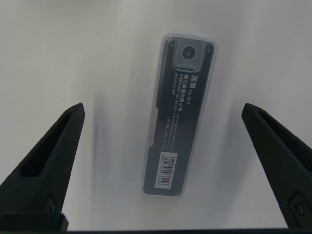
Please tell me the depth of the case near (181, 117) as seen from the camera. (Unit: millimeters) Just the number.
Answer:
154
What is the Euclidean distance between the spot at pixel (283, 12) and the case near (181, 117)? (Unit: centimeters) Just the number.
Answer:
9.7
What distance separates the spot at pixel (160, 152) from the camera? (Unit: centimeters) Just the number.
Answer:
16.4
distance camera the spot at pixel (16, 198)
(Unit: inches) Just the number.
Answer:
2.5
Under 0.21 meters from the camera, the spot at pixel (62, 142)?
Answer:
Yes.
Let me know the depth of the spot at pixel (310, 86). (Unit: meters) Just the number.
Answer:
0.165
